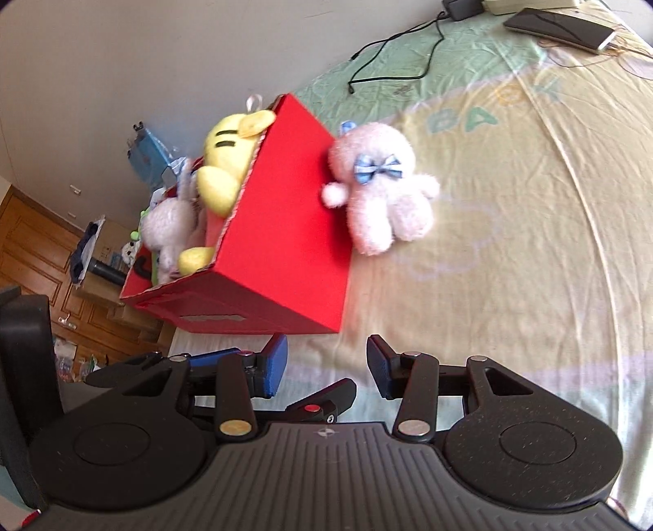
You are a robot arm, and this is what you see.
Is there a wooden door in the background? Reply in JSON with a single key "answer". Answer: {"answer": "yes"}
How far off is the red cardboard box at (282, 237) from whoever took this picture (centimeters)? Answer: approximately 22.1 cm
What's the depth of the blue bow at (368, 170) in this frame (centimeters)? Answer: approximately 24.1 cm
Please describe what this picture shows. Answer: A robot gripper is over a bed with a pale patterned sheet, where a box of stuffed toys sits beside a fluffy pink plush, with a phone and a cable farther away.
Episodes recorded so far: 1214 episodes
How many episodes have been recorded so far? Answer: 1214 episodes
